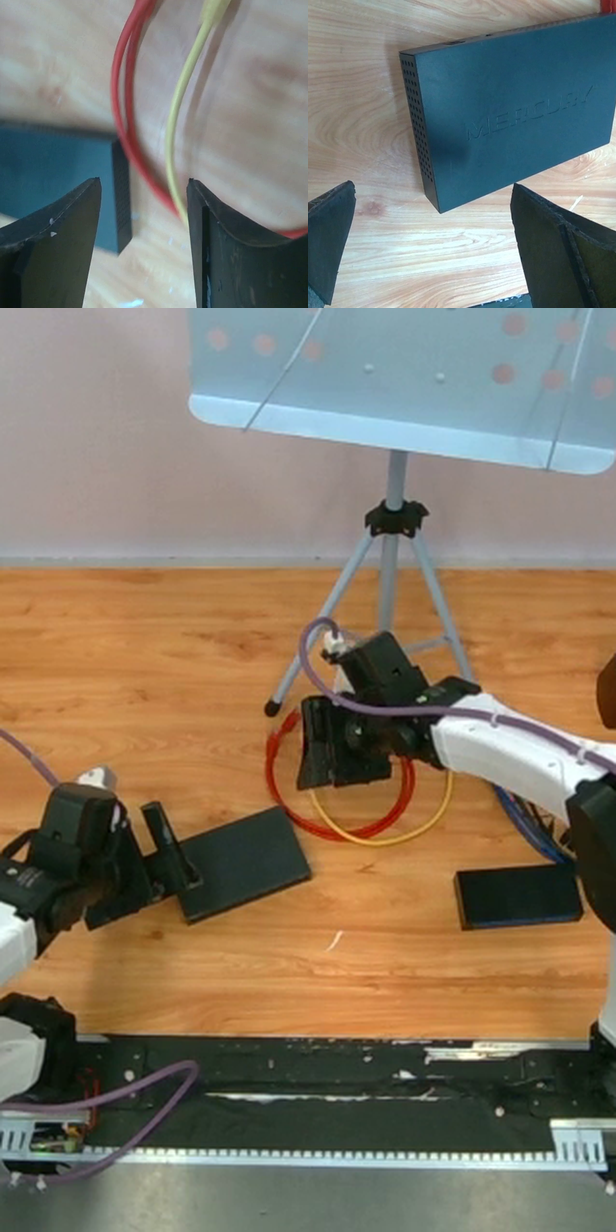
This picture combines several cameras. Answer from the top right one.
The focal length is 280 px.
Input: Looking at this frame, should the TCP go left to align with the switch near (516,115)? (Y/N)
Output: N.
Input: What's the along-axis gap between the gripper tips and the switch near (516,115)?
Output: 5cm.
